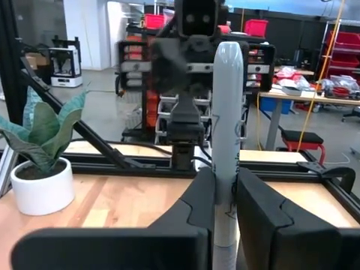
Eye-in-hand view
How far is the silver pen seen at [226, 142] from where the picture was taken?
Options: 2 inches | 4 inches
4 inches
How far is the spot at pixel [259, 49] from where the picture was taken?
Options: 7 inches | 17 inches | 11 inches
11 inches
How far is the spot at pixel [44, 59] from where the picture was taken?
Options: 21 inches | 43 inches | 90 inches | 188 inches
188 inches
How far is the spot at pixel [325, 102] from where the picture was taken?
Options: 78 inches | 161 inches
78 inches
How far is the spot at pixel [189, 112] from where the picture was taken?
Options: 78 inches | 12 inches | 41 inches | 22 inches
22 inches
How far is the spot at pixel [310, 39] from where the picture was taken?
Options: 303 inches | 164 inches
164 inches
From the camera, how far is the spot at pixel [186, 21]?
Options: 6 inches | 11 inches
11 inches
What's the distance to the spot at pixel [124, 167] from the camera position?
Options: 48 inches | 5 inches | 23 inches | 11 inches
23 inches
